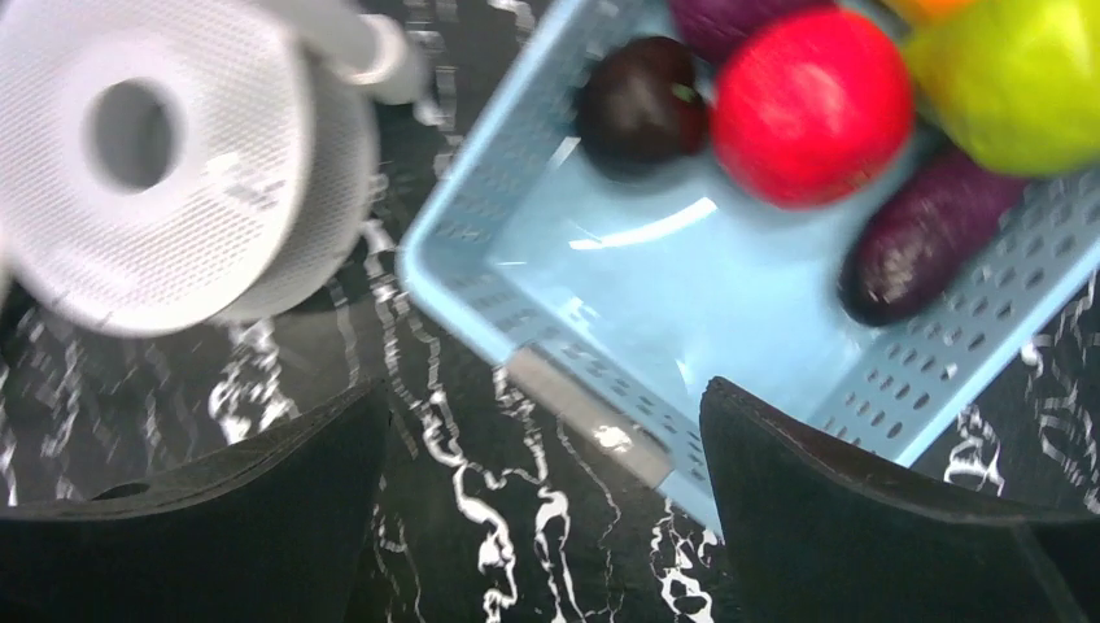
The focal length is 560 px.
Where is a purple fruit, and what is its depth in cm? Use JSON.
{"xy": [921, 242], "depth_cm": 23.8}
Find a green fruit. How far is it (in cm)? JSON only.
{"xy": [1012, 78], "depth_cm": 18.5}
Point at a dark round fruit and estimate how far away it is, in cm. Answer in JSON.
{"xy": [641, 97], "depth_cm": 23.7}
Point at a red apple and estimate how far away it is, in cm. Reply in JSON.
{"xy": [811, 105], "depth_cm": 21.2}
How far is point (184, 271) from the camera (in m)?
0.279
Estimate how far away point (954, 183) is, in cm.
23.4
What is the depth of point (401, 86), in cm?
29.0
